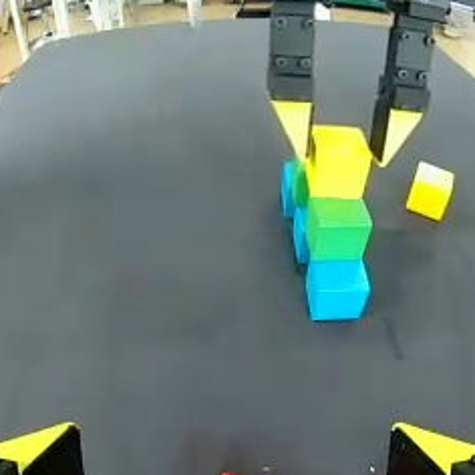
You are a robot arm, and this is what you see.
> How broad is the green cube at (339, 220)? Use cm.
3 cm
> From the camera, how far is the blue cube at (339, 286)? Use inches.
9 in
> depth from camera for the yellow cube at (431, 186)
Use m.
0.30 m
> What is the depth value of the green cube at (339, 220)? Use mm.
225 mm
